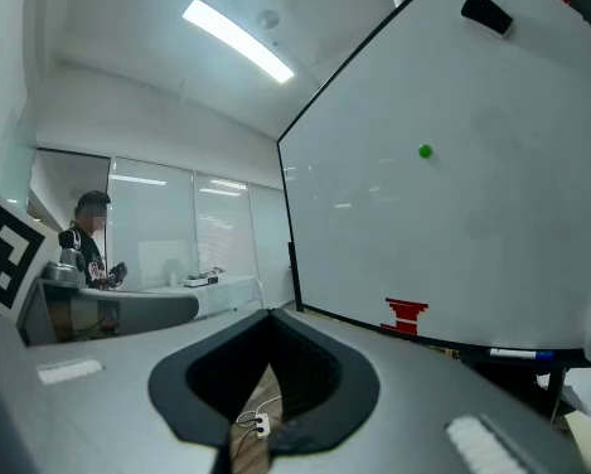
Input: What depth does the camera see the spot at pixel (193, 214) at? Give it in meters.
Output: 2.392
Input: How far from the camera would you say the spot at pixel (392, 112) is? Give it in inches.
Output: 17.3
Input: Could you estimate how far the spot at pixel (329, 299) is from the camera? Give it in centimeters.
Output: 78.0
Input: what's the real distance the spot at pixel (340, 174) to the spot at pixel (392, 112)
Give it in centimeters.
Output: 26.3
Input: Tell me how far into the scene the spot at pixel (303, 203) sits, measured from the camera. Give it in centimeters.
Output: 86.4
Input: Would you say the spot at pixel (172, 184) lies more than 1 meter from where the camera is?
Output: yes
